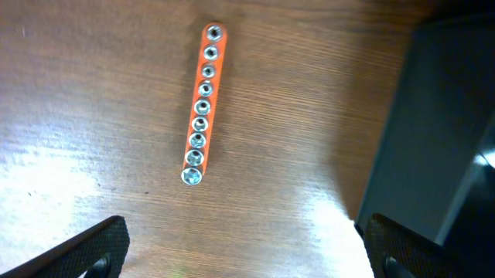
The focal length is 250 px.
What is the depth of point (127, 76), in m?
0.190
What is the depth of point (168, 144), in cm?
20.9
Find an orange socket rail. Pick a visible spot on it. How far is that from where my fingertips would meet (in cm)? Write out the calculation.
Where the fingertips would meet: at (246, 228), depth ≈ 9.5 cm
Orange socket rail: at (213, 35), depth ≈ 16.6 cm
Ahead = object depth − fingertip depth = 16.6 − 9.5 = 7.1 cm
Right of the fingertips ≈ -2.2 cm
Down from the fingertips ≈ -10.3 cm
Total distance = √(ahead² + right² + down²) = √(7.1² + (-2.2)² + (-10.3)²) = 12.7 cm
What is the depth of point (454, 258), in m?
0.061
